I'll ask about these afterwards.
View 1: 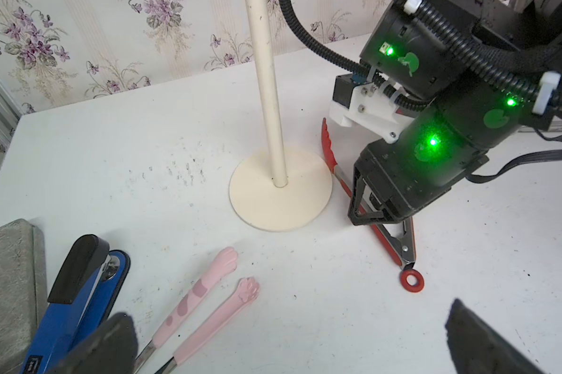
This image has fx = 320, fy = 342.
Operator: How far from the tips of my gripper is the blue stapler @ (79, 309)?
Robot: Approx. 30.5cm.
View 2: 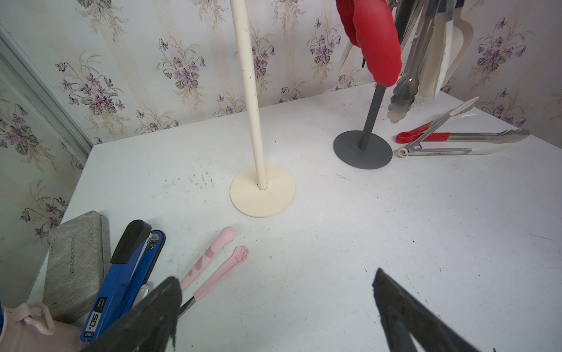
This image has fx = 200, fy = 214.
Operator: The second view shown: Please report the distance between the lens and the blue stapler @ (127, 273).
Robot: Approx. 28.3cm.
